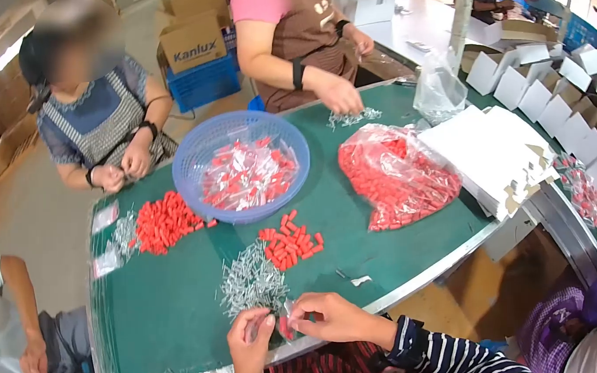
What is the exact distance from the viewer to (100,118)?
0.628 metres

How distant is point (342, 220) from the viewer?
539 mm

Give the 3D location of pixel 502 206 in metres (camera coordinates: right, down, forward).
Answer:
(0.441, 0.035, 0.460)

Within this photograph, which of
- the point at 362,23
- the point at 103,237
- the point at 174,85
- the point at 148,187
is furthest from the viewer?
the point at 174,85

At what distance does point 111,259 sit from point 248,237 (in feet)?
1.169

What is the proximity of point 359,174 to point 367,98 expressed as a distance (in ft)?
1.283

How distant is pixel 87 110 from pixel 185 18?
5.458 ft

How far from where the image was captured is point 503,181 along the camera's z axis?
0.493 meters

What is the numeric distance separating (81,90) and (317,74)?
2.268ft

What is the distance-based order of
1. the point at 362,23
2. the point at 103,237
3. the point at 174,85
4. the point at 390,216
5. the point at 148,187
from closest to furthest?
the point at 390,216 → the point at 103,237 → the point at 148,187 → the point at 362,23 → the point at 174,85

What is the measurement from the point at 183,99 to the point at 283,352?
2.114 metres

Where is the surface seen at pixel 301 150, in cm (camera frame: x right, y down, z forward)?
(0.6, -7.3, 55.1)

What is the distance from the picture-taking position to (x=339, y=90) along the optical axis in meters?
0.643

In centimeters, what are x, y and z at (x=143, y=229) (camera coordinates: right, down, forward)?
(-36.7, 9.6, 55.8)

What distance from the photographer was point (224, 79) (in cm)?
201.7

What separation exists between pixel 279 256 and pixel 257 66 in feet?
1.628

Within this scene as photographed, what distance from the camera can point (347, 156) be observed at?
0.589m

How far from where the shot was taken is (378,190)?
0.530m

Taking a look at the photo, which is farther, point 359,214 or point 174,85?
point 174,85

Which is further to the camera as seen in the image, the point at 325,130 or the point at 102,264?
the point at 325,130

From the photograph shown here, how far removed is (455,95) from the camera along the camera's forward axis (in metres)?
0.706

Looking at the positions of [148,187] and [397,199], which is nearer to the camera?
[397,199]

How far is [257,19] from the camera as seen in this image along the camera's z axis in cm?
64.8
